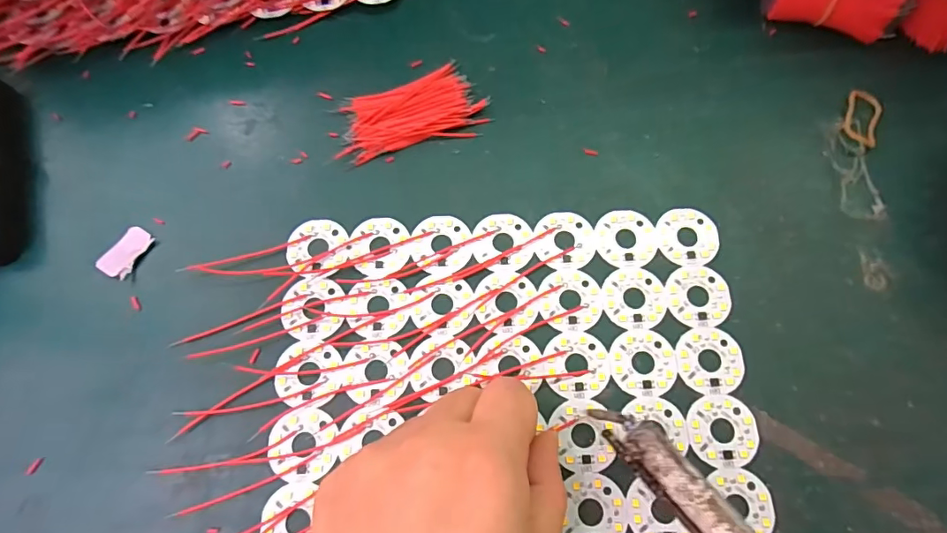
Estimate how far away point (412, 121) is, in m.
0.265
